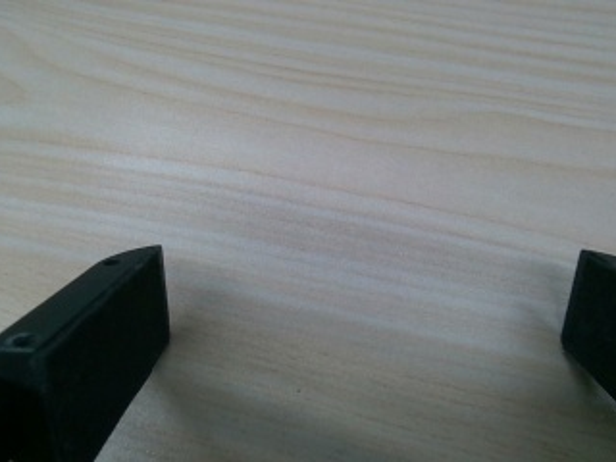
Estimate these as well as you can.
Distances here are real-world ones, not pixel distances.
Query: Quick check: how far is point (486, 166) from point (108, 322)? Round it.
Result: 4 inches
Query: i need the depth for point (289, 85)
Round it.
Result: 5 inches
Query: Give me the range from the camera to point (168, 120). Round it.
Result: 5 inches
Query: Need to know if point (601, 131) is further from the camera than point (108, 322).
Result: yes
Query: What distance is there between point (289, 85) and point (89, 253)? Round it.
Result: 3 inches
